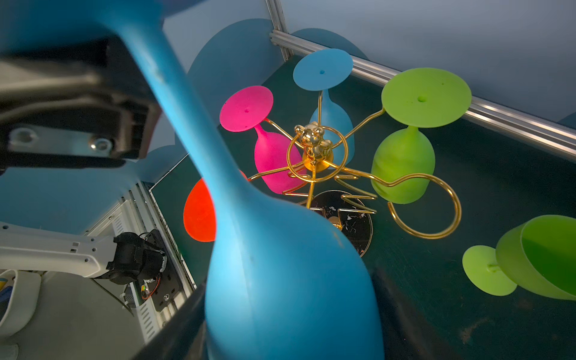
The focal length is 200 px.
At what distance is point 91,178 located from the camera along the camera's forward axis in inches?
24.42

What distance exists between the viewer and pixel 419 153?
24.7 cm

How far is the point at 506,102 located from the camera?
1.387 feet

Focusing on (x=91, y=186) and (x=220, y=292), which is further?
(x=91, y=186)

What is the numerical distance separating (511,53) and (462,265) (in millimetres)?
370

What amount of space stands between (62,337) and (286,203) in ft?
2.784

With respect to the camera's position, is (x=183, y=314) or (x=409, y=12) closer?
(x=183, y=314)

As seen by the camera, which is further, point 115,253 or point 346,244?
point 115,253

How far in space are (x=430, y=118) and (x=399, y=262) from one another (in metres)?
0.315

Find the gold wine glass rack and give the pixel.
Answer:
[313, 145]

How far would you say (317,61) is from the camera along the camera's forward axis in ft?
0.879

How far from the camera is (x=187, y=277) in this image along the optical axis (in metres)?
0.507

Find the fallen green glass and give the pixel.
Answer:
(536, 259)

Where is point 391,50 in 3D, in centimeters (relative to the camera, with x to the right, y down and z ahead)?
(26.3, -27.7, 52.3)

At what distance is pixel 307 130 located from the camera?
0.621 ft

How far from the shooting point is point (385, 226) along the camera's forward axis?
1.422 feet

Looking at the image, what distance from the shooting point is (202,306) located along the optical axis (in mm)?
77

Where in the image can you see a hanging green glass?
(403, 162)

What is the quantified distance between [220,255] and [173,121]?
4.3cm

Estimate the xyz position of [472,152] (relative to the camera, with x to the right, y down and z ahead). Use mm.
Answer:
(408, -25, 451)
